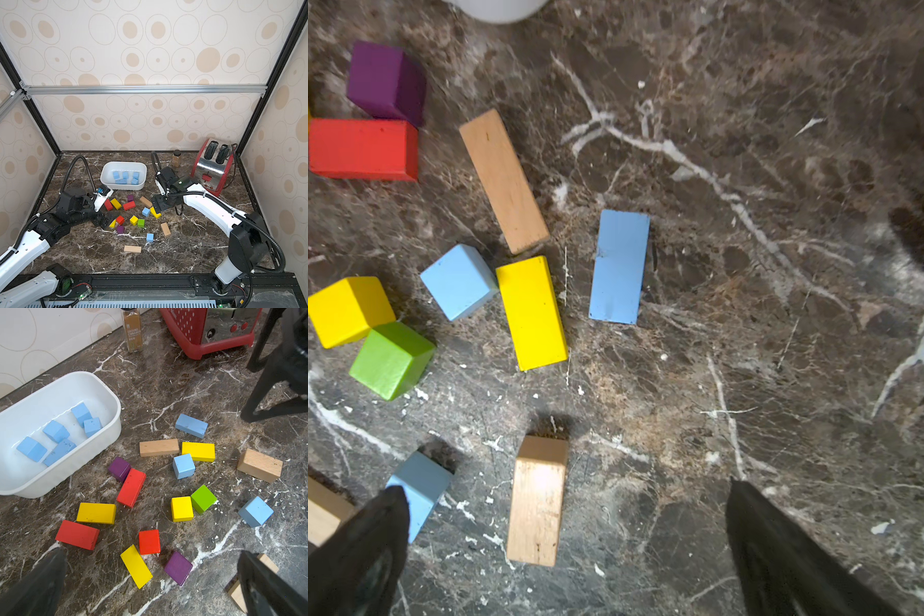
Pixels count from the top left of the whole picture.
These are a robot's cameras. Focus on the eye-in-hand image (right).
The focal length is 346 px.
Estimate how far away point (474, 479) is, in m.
0.232
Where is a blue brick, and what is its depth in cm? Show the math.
Position in the image: (619, 266)
Endpoints: (594, 264), (644, 269)
Span in pixels = √((644 - 594)² + (269 - 264)²) = 50 px
Physical span ≈ 2.9 cm
Depth = focal length × physical span / span in pixels = 346 × 2.9 / 50 = 20.1 cm
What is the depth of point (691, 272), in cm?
21.4
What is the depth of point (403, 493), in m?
0.094
